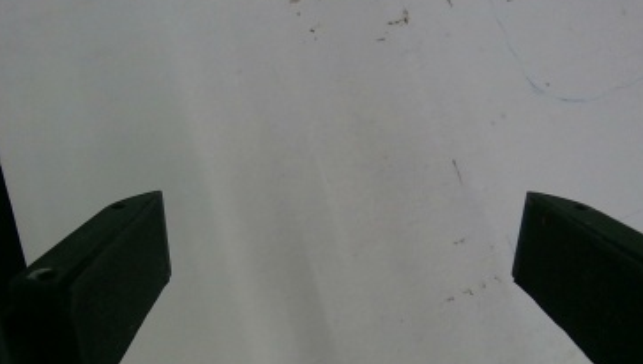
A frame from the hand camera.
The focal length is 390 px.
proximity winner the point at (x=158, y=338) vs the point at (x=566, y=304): the point at (x=566, y=304)
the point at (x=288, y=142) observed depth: 21.5 centimetres
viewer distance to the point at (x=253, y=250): 20.4 centimetres
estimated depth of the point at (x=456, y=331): 20.7 centimetres
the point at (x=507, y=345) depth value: 20.8 centimetres
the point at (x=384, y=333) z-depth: 20.3 centimetres
